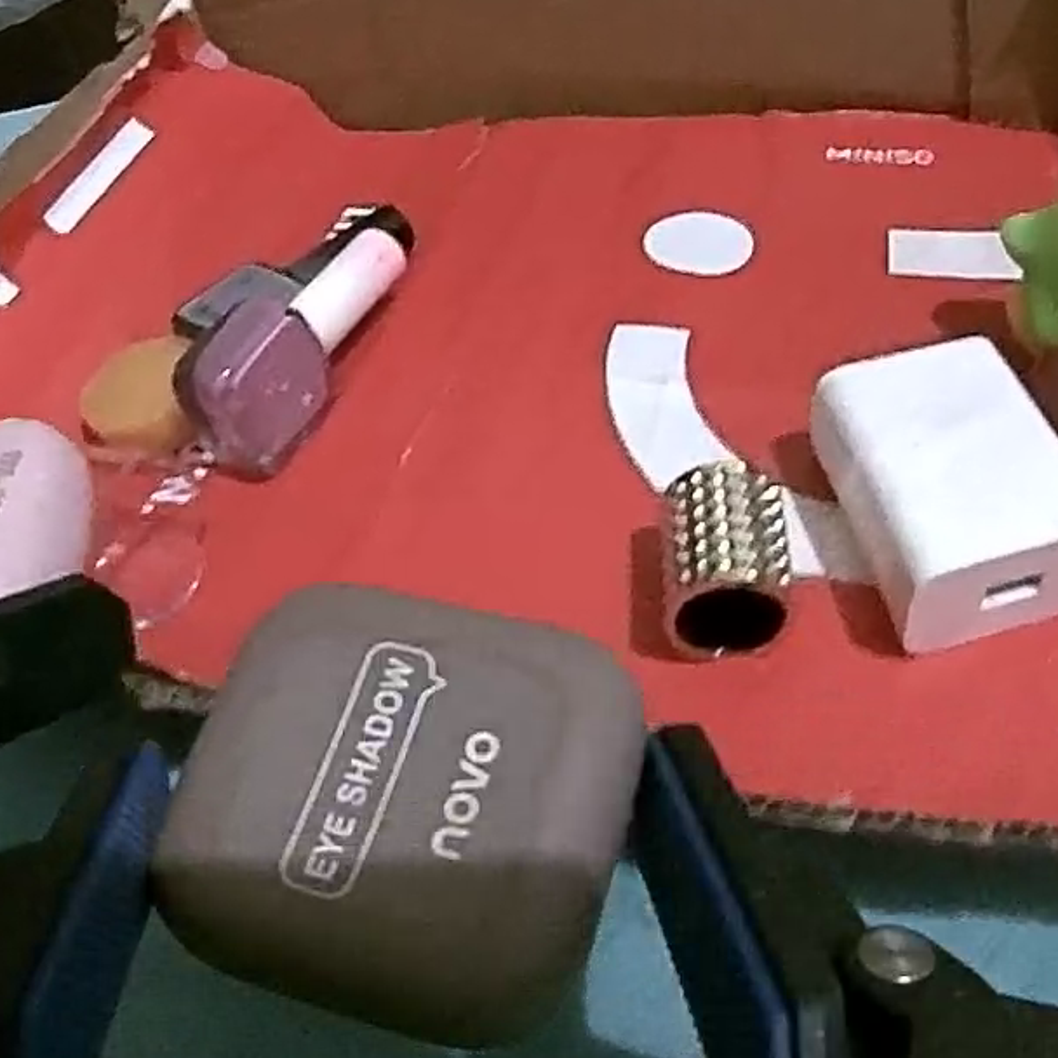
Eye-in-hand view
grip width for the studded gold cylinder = 2.3 cm
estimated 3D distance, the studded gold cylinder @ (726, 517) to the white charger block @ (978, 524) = 4.8 cm
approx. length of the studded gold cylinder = 3.7 cm
